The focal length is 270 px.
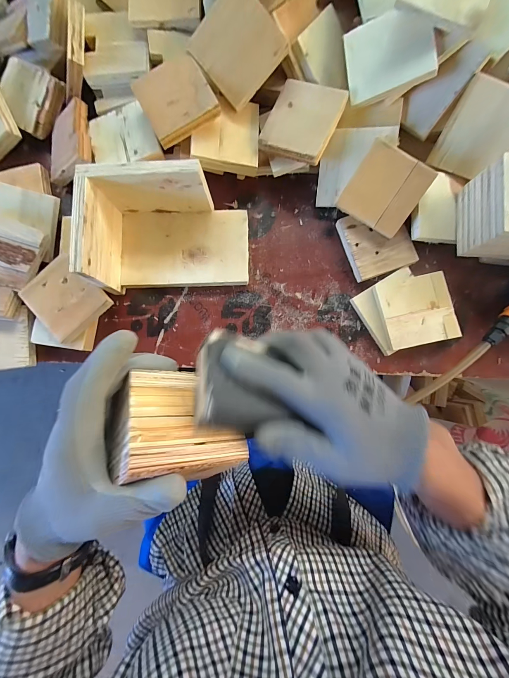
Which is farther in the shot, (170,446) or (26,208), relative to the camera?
(26,208)

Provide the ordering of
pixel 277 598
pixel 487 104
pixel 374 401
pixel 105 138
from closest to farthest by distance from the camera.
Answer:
pixel 374 401, pixel 277 598, pixel 487 104, pixel 105 138

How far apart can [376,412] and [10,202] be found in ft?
1.696

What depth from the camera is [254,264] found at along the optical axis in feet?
1.276

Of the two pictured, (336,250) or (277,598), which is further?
(336,250)

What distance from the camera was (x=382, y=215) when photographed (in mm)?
354

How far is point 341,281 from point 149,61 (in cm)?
38.4

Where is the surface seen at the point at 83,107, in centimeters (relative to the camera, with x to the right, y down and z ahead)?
(-23.2, -31.5, 37.1)

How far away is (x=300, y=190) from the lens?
1.304ft

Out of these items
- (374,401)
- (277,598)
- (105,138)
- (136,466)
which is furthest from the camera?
(105,138)

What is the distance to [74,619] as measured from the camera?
237mm

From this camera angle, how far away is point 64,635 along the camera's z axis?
0.228 m

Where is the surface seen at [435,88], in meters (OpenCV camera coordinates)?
(0.215, -0.297, 0.325)

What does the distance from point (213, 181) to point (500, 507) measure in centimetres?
47.9

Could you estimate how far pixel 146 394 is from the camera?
20.6 centimetres

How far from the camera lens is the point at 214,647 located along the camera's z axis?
223 millimetres

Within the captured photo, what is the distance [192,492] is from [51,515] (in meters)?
0.257

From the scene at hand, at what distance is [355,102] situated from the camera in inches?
13.29

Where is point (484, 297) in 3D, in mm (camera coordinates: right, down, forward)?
(320, -58, 380)

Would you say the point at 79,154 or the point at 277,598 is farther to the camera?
the point at 79,154

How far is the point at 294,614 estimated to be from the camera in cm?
23.0

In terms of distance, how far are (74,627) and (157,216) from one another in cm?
44.6

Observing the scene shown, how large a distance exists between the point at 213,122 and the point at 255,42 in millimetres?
97
